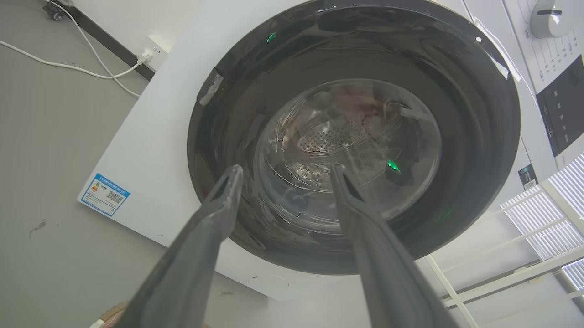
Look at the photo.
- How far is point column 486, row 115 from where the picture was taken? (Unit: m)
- Point column 486, row 115 sits about 0.290 m away.
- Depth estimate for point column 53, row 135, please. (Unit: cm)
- I'd estimate 52.1 cm.
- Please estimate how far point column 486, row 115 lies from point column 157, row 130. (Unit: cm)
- About 47.5 cm apart.
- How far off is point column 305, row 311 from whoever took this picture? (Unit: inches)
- Looks like 29.0 in.
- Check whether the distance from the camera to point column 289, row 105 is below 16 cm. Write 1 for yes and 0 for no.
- 0
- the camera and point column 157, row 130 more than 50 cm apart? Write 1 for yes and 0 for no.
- 0
